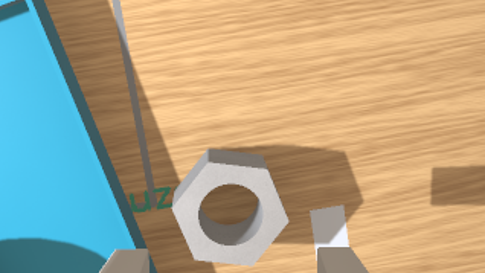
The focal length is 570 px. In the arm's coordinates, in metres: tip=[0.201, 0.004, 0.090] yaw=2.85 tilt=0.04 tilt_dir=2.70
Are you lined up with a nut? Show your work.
Nut: pixel (228, 237)
Going straight down, the gripper lands at: (225, 191)
Offset right in the image: about 0.000 m
Offset up in the image: about -0.015 m
Image right, in the arm's axes = (cos(yaw), sin(yaw)) = (cos(2.85), sin(2.85)) = (-0.958, 0.287)
Image up, in the arm's axes = (-sin(yaw), cos(yaw)) = (-0.287, -0.958)
Move = offset right * image right + offset up * image up = 0.000 * (-0.958, 0.287) + (-0.015) * (-0.287, -0.958) = (0.004, 0.014) m
Goal = tip + move = (0.201, 0.004) + (0.004, 0.014) = (0.205, 0.018) m
Length of the move = sqrt(0.004^2 + 0.014^2) = 0.015 m
Lined up (within 0.02 m)? 0.015 < 0.02, so yes
